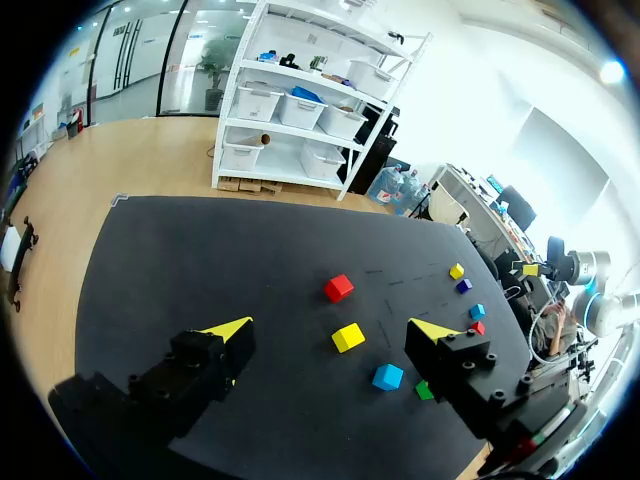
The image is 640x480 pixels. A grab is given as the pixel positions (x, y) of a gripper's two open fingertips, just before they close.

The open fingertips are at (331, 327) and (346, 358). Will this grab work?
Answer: Yes

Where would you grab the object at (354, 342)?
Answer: [[334, 317], [353, 364]]

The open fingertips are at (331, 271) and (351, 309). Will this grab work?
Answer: Yes

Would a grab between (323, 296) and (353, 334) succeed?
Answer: No

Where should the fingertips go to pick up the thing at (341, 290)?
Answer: [[314, 284], [356, 298]]

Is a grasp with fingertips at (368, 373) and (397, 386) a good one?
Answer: Yes

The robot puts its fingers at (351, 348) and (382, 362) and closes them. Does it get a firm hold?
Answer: No

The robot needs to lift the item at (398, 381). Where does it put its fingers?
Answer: [[362, 375], [402, 379]]

